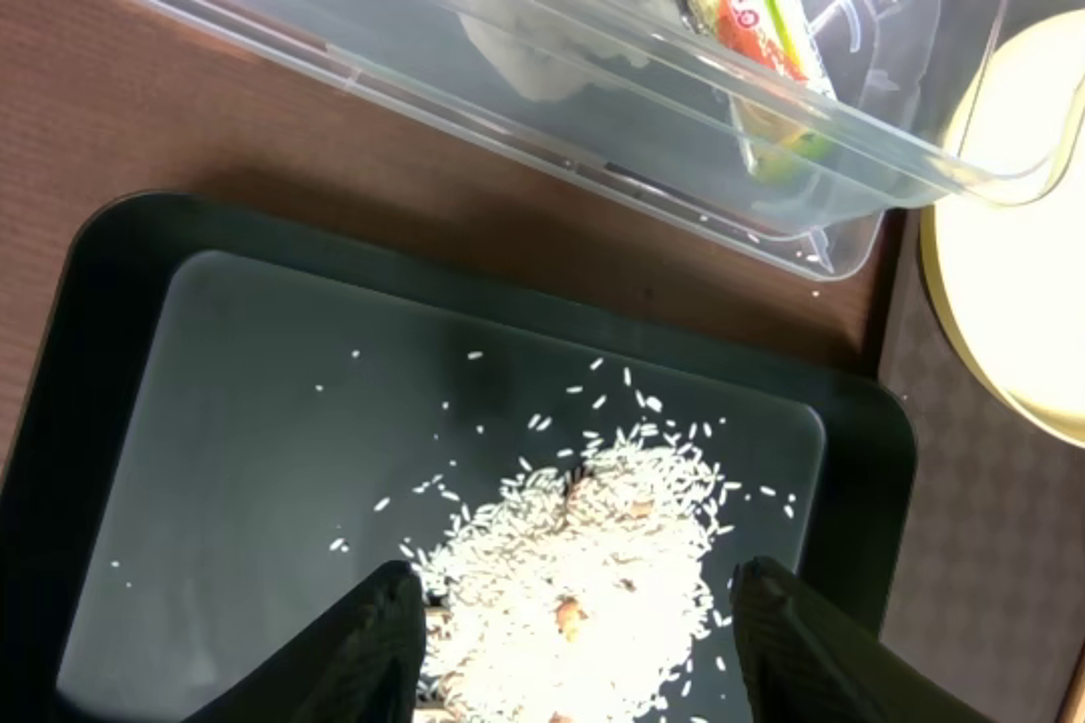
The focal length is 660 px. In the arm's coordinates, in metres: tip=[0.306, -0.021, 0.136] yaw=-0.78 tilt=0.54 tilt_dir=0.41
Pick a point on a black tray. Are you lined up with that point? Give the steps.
Black tray: pixel (197, 464)
Spot straight below the gripper: (481, 471)
Offset right in the image ≈ -0.094 m
Offset up in the image ≈ 0.003 m
Image right, in the arm's axes = (cos(yaw), sin(yaw)) = (cos(-0.78), sin(-0.78)) = (0.711, -0.703)
Image up, in the arm's axes = (-sin(yaw), cos(yaw)) = (0.703, 0.711)
Move = offset right · image right + offset up · image up = -0.094 · (0.711, -0.703) + 0.003 · (0.703, 0.711) = (-0.065, 0.068) m
New position = tip + move = (0.306, -0.021) + (-0.065, 0.068) = (0.241, 0.047) m
Length of the move = √((-0.065)² + 0.068²) = 0.094 m
Lined up (within 0.02 m)? 0.094 ≥ 0.02, so no
